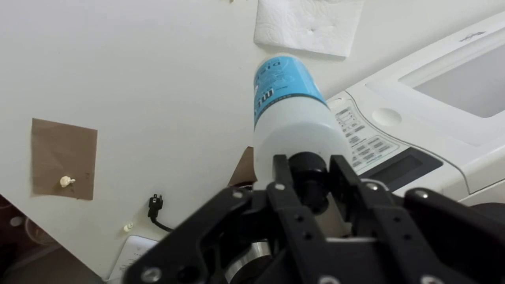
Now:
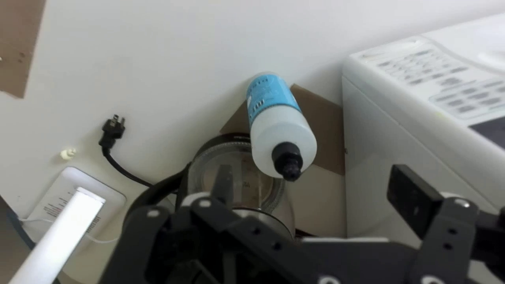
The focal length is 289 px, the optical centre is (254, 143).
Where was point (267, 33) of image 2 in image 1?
[242, 116]
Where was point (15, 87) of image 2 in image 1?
[87, 194]
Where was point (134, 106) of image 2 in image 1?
[166, 184]
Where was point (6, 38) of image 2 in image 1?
[75, 166]
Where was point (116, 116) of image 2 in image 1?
[155, 194]
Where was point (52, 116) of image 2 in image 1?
[113, 206]
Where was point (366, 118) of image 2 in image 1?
hidden
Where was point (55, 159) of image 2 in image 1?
[120, 233]
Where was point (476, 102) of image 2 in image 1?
[361, 158]
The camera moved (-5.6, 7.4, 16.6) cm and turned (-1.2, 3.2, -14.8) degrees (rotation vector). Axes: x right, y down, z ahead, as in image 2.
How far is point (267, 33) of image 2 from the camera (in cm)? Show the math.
Same point in image 1: (242, 116)
Lens distortion: small
Without the rotation = (242, 116) rotated by (1.2, -3.2, 14.8) degrees = (234, 106)
Disparity in y = 106 − 33 = 73 px
Pixels from centre = 106 − 143 = -37 px
Depth = (focal length × move down − pixels from centre × move ahead) ÷ disparity = (289 × 7.4 − (-37) × 16.6) ÷ 73 = (2138.6 − (-614.2)) ÷ 73 = 2752.8 ÷ 73 = 37.7 cm
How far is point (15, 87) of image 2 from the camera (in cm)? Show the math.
Same point in image 1: (87, 194)
Lens distortion: small
Without the rotation = (87, 194) rotated by (1.2, -3.2, 14.8) degrees = (58, 142)
Disparity in y = 142 − 87 = 55 px
Pixels from centre = 142 − 143 = -1 px
Depth = (focal length × move down − pixels from centre × move ahead) ÷ disparity = (289 × 7.4 − (-1) × 16.6) ÷ 55 = (2138.6 − (-16.6)) ÷ 55 = 2155.2 ÷ 55 = 39.2 cm
